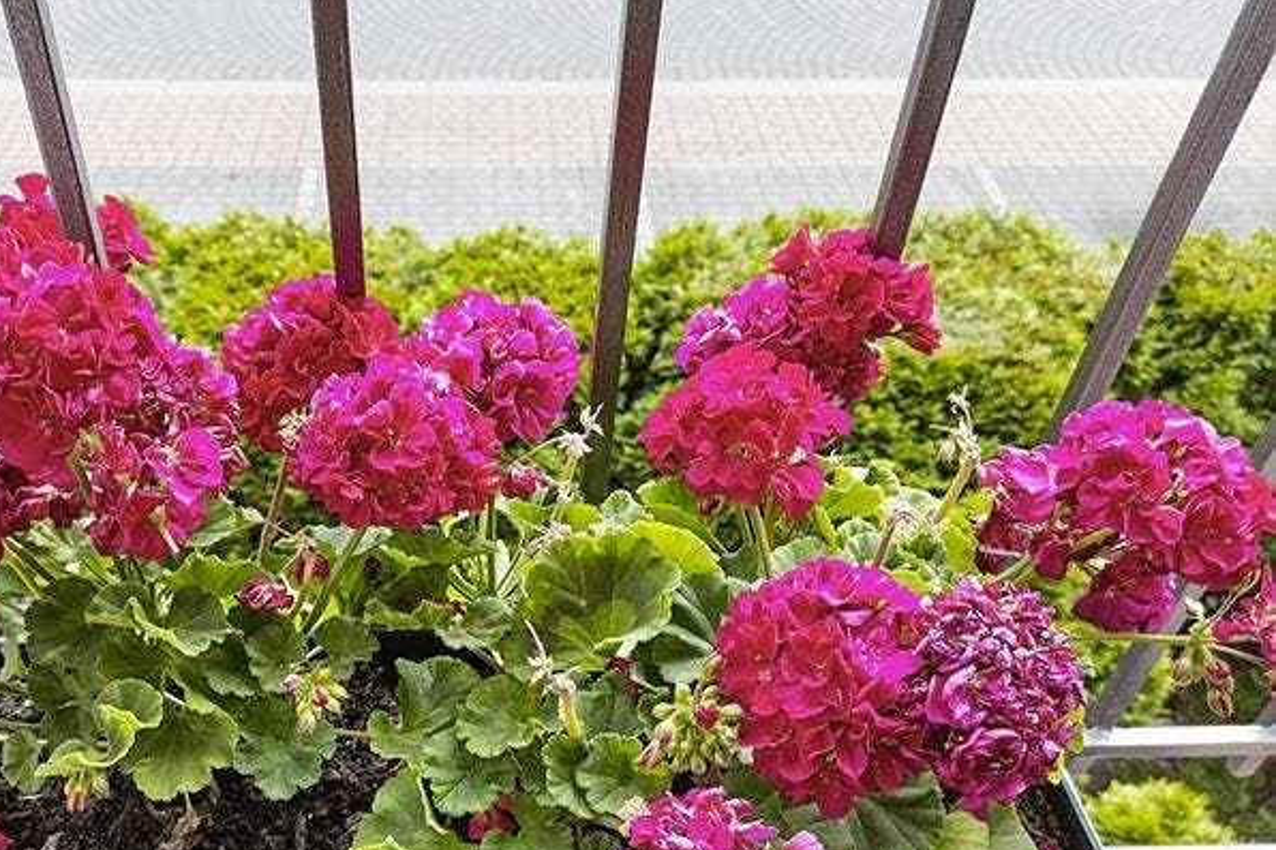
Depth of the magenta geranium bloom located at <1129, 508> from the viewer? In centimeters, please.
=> 89.8 cm
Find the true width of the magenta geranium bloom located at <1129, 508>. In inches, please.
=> 4.8 in
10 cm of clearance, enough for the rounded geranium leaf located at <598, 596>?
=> yes
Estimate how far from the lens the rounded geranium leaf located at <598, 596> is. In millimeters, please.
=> 1004 mm
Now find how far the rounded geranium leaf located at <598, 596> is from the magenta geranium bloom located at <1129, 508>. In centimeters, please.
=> 24.5 cm
